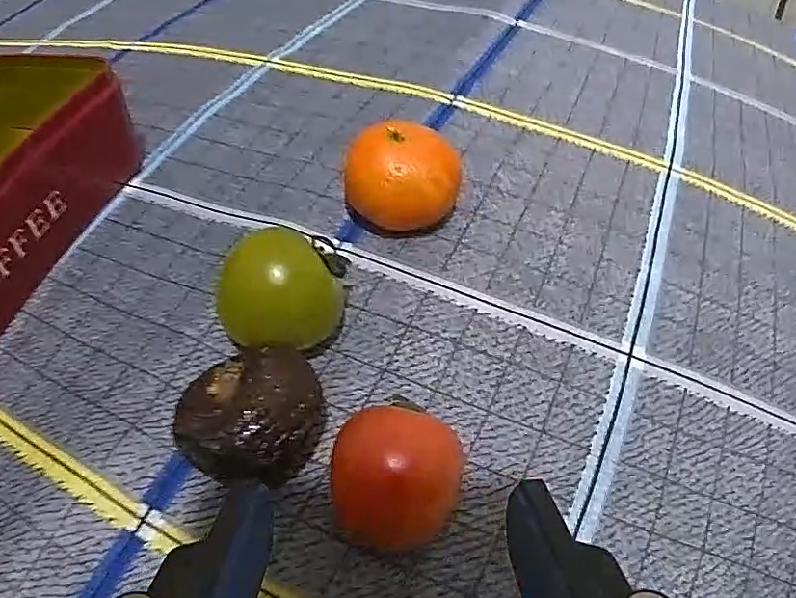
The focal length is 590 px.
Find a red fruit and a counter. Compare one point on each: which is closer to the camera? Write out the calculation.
Red fruit: at (397, 475), depth ≈ 12.5 cm
Counter: at (729, 264), depth ≈ 19.8 cm
Depths: 12.5 < 19.8
Answer: red fruit
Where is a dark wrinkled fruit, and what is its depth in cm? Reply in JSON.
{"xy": [252, 415], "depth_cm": 13.3}
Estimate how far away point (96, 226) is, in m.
0.213
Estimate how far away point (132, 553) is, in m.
0.140
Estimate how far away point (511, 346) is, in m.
0.176
